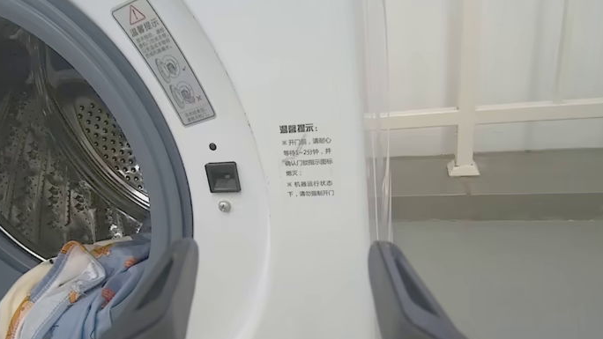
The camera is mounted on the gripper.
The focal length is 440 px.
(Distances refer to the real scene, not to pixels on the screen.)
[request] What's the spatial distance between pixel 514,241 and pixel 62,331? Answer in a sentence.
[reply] The direct distance between pixel 514,241 and pixel 62,331 works out to 887mm.
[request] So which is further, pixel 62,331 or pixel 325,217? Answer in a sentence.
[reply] Comparing pixel 325,217 and pixel 62,331, the more distant object is pixel 62,331.
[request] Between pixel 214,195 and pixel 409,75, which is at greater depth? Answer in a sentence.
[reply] Ranking pixel 214,195 and pixel 409,75 by depth, the farther comes out as pixel 409,75.
